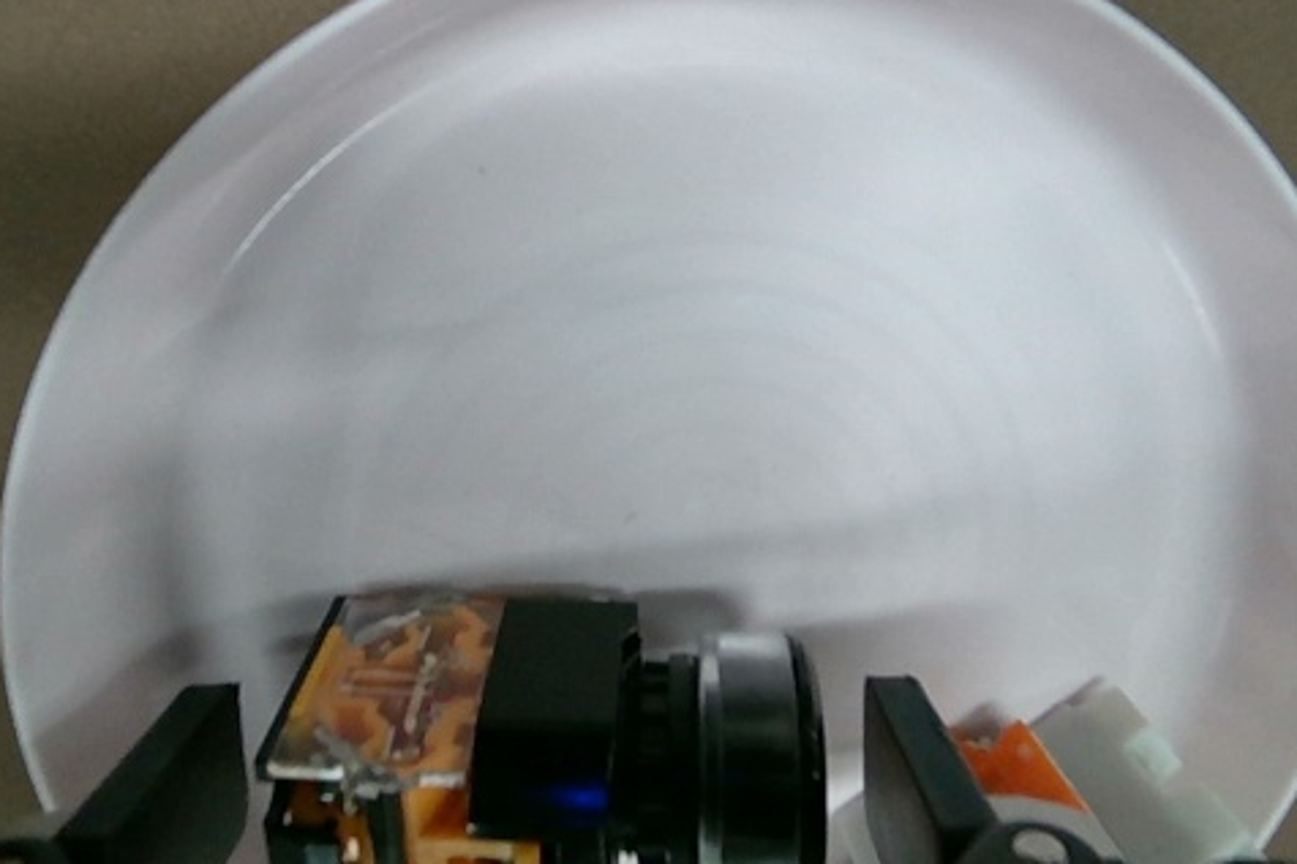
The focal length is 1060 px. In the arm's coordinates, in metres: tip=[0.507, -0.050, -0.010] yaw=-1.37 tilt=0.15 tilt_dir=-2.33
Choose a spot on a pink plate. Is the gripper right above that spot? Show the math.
Pink plate: at (701, 203)
Going straight down, the gripper lands at: (552, 698)
Gap right in the image ~ 0.022 m
Gap up in the image ~ 0.078 m
Image right, in the arm's axes = (cos(yaw), sin(yaw)) = (cos(-1.37), sin(-1.37)) = (0.199, -0.980)
Image up, in the arm's axes = (-sin(yaw), cos(yaw)) = (0.980, 0.199)
Move = gap right * image right + gap up * image up = 0.022 * (0.199, -0.980) + 0.078 * (0.980, 0.199) = (0.081, -0.006) m
New position = tip + move = (0.507, -0.050) + (0.081, -0.006) = (0.588, -0.056) m
Distance to move = sqrt(0.081**2 + (-0.006)**2) = 0.081 m
Lined up (within 0.02 m)? 0.081 >= 0.02, so no
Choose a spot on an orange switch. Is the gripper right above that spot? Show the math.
Orange switch: at (480, 764)
Going straight down, the gripper lands at: (552, 698)
Gap right in the image ~ -0.009 m
Gap up in the image ~ 0.017 m (measured parallel to the ground, though from here the point appears below the landing spot)
Image right, in the arm's axes = (cos(yaw), sin(yaw)) = (cos(-1.37), sin(-1.37)) = (0.199, -0.980)
Image up, in the arm's axes = (-sin(yaw), cos(yaw)) = (0.980, 0.199)
Move = gap right * image right + gap up * image up = -0.009 * (0.199, -0.980) + 0.017 * (0.980, 0.199) = (0.015, 0.012) m
New position = tip + move = (0.507, -0.050) + (0.015, 0.012) = (0.522, -0.038) m
Distance to move = sqrt(0.015**2 + 0.012**2) = 0.019 m
Lined up (within 0.02 m)? 0.019 < 0.02, so yes
